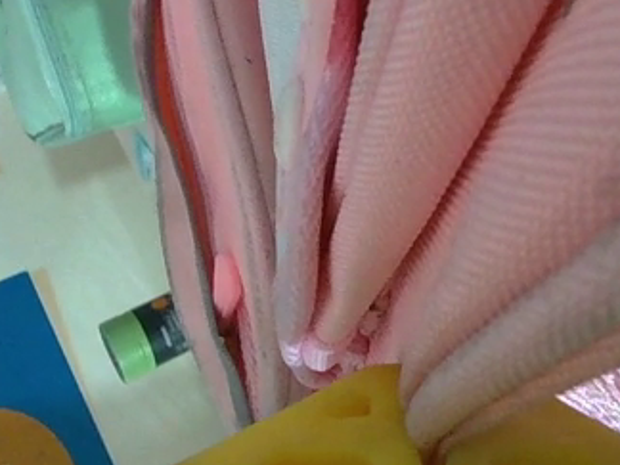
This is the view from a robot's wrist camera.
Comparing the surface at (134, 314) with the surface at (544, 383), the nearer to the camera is the surface at (544, 383).
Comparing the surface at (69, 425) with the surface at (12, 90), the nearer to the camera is the surface at (12, 90).
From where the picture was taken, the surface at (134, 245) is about 88 cm away.
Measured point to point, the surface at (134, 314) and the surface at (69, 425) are 25 cm apart.
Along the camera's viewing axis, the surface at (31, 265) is 84 cm out.
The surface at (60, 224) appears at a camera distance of 86 cm.
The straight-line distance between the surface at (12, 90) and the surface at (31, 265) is 24 cm.
